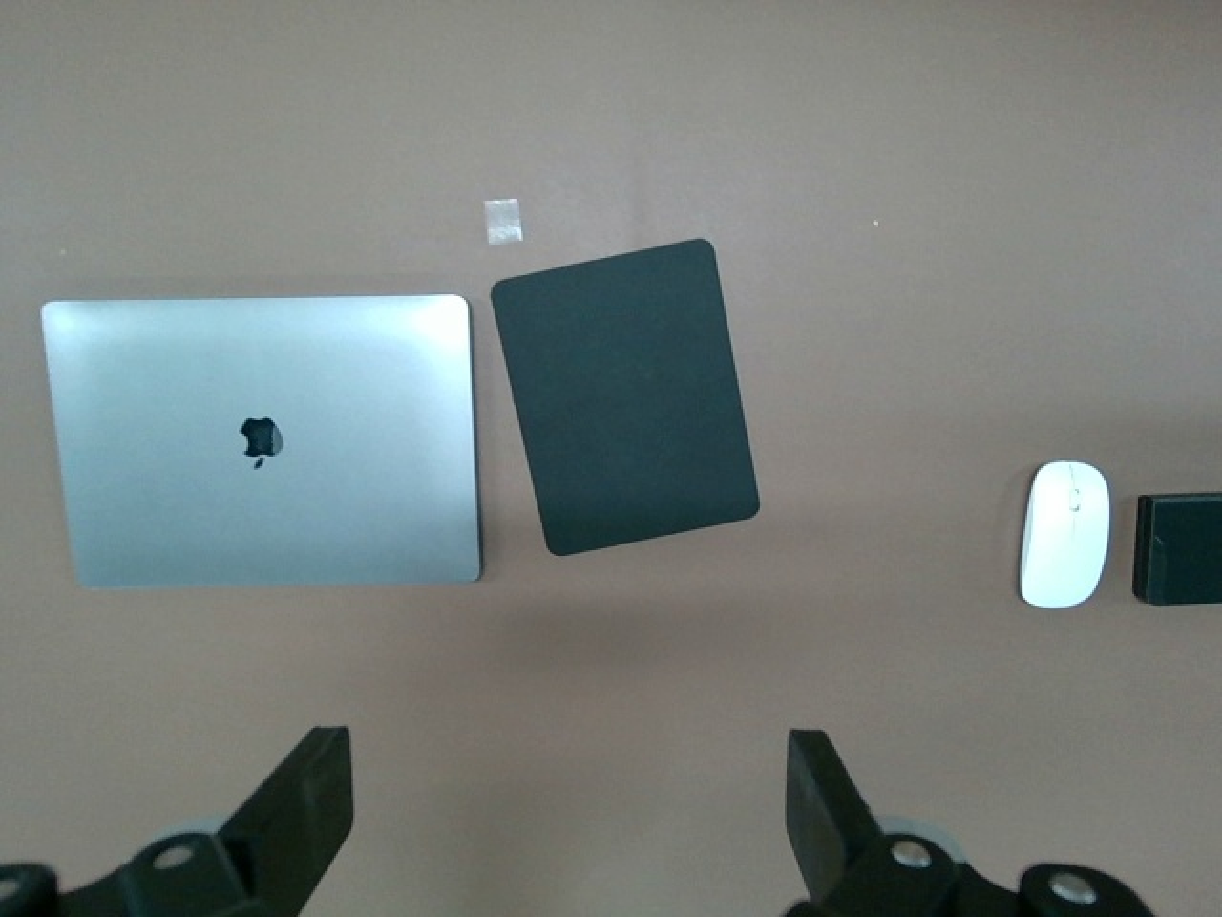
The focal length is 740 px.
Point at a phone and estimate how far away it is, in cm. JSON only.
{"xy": [1182, 547], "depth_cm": 55.8}
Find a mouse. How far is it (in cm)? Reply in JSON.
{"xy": [1064, 537], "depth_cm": 54.2}
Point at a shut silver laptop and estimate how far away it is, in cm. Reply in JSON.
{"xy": [270, 440], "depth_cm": 53.5}
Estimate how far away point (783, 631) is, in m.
0.57
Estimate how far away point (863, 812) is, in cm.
11.7
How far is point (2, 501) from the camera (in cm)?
55.2
